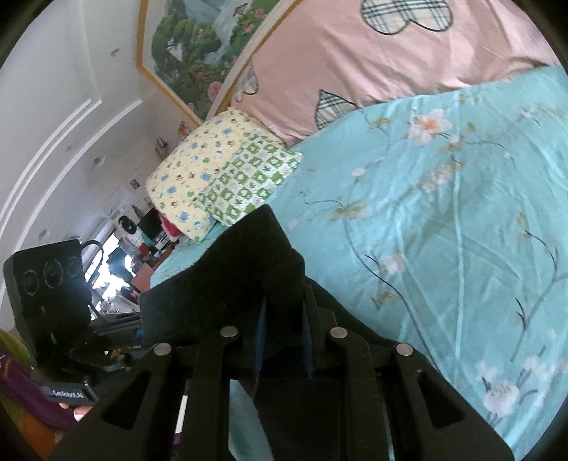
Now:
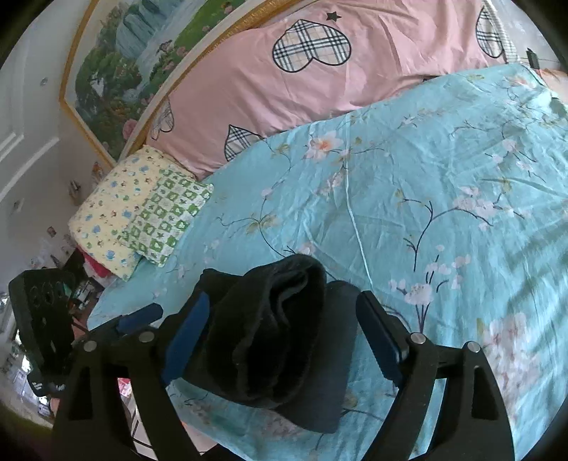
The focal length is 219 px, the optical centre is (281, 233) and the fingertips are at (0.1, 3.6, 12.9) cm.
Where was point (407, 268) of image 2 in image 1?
[505, 351]
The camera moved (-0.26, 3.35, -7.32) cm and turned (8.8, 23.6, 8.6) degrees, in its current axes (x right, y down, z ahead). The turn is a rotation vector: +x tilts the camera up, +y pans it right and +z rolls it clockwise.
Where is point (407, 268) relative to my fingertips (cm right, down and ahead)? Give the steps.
In image 1: (505, 351)
Lens distortion: too large to triangulate
Depth by eye: about 17.5 cm
Right of the camera: about 11.5 cm
Down from the camera: about 3.2 cm
From the fingertips = (right, down, depth) - fingertips = (11.5, 3.2, 17.5) - (0.1, 3.6, 12.9) = (11.4, -0.4, 4.6) cm
Between the fingers? no
